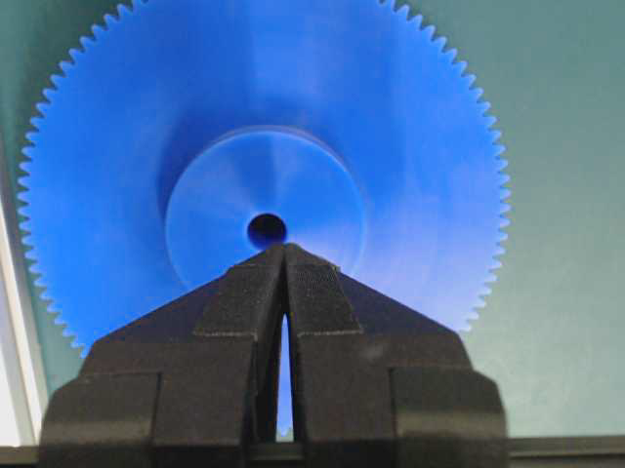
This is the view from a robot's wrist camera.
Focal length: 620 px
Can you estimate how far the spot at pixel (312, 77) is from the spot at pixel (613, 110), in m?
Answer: Somewhere around 0.101 m.
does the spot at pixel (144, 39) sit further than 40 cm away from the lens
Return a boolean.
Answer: False
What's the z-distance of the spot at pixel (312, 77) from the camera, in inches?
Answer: Depth: 7.4 in.
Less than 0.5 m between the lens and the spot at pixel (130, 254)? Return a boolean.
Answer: True
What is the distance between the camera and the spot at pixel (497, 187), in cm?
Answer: It's about 20.0 cm away.
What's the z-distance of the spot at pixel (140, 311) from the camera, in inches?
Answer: 8.1 in.
